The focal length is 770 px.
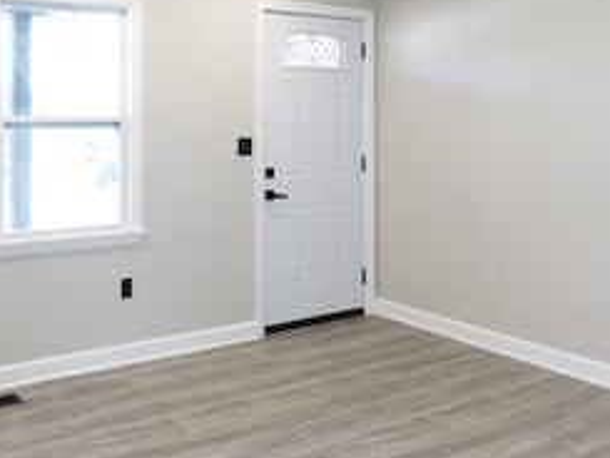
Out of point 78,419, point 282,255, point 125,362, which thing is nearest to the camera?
point 78,419

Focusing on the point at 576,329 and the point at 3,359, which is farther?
the point at 576,329

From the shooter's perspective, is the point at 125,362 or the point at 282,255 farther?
the point at 282,255

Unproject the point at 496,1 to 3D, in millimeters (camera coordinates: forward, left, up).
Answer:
(4866, -1137, 1400)

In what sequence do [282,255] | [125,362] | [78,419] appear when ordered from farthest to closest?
[282,255], [125,362], [78,419]

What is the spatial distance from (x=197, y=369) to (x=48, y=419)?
1025 mm

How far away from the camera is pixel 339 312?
5.63 metres

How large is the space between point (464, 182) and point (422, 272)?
71 centimetres

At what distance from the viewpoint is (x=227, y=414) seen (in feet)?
12.6

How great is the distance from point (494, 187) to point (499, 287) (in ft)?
1.98

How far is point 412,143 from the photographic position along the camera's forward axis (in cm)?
547

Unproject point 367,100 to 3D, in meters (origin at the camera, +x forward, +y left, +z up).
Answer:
(5.60, -0.42, 0.92)

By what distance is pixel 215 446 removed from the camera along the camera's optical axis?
3480 mm

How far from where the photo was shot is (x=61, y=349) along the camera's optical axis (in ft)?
13.7

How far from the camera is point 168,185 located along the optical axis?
452cm

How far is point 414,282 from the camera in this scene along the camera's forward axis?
18.3ft

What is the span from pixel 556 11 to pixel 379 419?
2.47 m

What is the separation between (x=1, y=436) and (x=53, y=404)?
0.41m

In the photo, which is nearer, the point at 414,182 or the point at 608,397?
the point at 608,397

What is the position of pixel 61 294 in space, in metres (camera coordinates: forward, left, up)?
(4.13, 1.35, -0.37)

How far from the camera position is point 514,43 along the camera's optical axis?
4.81 m

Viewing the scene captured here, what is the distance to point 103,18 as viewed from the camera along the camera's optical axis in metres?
4.20

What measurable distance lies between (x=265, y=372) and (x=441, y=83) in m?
2.22
